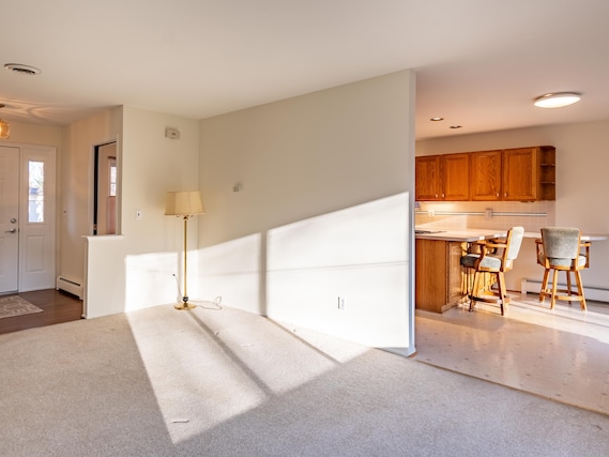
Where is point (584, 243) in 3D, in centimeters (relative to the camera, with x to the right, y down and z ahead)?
(359, 19, 522)

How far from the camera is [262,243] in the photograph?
468 cm

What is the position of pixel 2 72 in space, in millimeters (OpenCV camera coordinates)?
(-2656, -1375, 3574)

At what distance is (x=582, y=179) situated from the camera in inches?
220

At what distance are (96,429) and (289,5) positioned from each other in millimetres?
2655

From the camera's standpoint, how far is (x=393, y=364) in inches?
130

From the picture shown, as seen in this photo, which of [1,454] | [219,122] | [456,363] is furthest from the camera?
[219,122]

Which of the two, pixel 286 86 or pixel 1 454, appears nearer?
pixel 1 454

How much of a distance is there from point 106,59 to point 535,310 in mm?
5340

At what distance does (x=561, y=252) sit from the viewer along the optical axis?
196 inches

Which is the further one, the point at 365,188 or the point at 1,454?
the point at 365,188

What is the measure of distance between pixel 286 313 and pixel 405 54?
2.80 m

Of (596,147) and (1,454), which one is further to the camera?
(596,147)

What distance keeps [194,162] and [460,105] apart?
11.2 ft

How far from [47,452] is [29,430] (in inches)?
11.8

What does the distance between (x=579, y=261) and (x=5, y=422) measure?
5828mm

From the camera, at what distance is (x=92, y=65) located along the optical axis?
3397 mm

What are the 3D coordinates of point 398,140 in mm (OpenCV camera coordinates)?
(802, -749, 3470)

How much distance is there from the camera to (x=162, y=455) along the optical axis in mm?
2065

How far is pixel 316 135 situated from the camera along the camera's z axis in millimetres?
4090

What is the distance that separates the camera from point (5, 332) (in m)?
3.98

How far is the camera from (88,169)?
5468 millimetres

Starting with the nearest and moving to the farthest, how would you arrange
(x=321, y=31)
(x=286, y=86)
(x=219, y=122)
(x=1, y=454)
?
(x=1, y=454)
(x=321, y=31)
(x=286, y=86)
(x=219, y=122)
